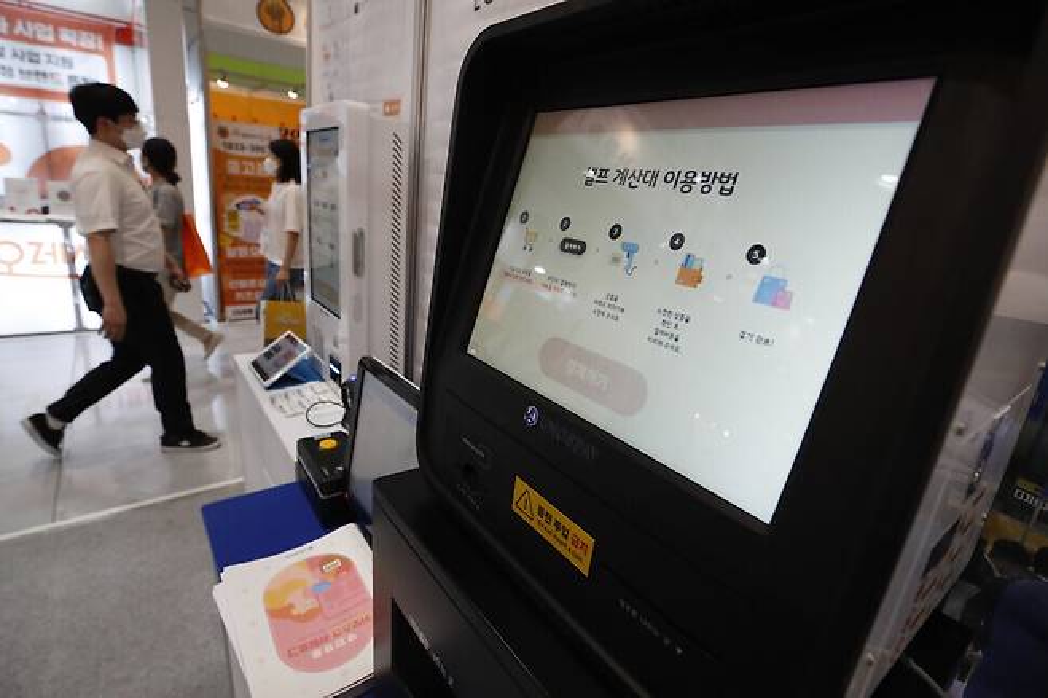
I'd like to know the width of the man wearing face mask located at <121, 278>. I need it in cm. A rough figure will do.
approx. 43 cm
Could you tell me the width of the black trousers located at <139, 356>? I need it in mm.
approx. 342 mm
